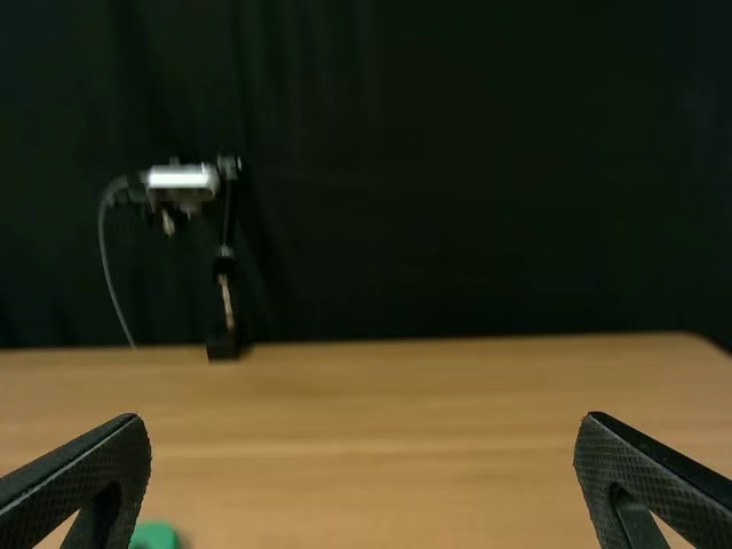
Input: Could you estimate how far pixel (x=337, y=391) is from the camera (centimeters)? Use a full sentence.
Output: Pixel (x=337, y=391) is at a depth of 56.5 centimeters.
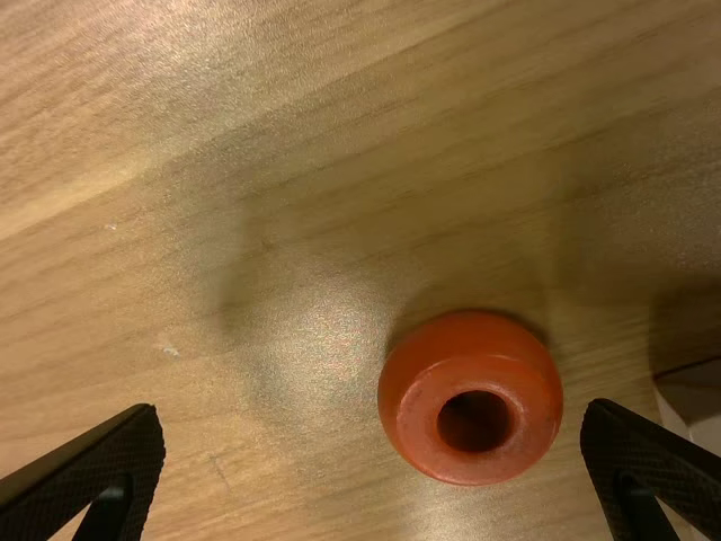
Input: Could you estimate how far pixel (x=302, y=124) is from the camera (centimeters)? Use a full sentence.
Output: Pixel (x=302, y=124) is at a depth of 9.7 centimeters.
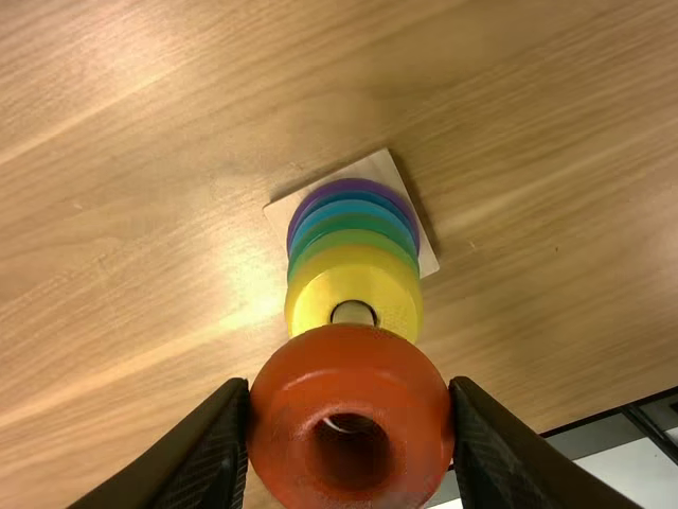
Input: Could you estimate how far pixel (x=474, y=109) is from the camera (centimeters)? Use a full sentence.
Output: Pixel (x=474, y=109) is at a depth of 25.3 centimeters.
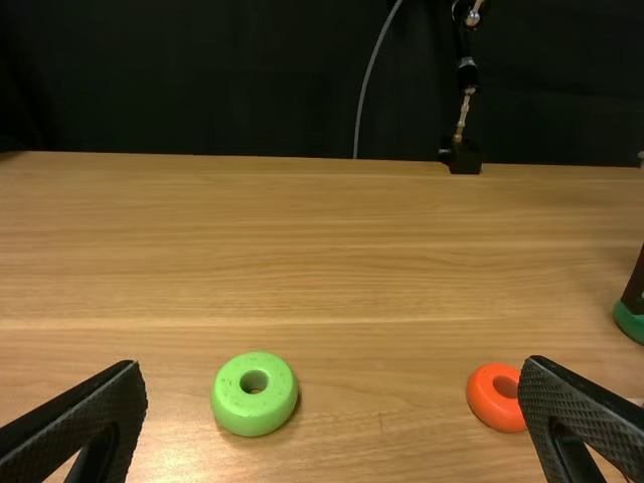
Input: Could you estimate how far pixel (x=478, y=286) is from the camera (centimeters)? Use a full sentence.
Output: Pixel (x=478, y=286) is at a depth of 36.3 centimeters.
